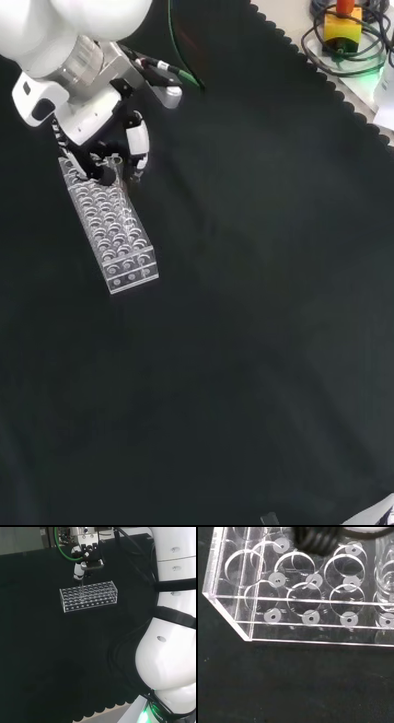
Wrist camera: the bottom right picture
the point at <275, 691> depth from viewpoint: 26.2 centimeters
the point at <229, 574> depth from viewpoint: 22.5 centimeters
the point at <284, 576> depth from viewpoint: 27.7 centimeters
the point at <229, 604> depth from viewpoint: 23.0 centimeters
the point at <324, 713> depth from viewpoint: 25.3 centimeters
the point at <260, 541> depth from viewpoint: 27.9 centimeters
